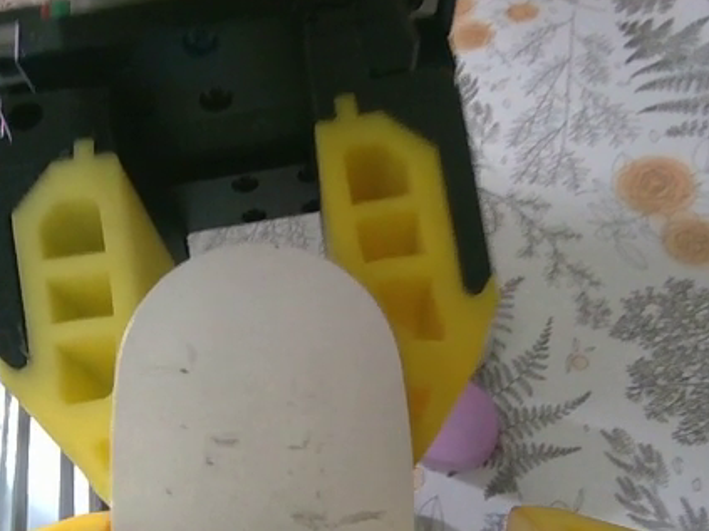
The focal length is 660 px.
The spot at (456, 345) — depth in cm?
~10.8 cm

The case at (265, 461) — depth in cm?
~8.1 cm

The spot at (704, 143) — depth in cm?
~38.2 cm

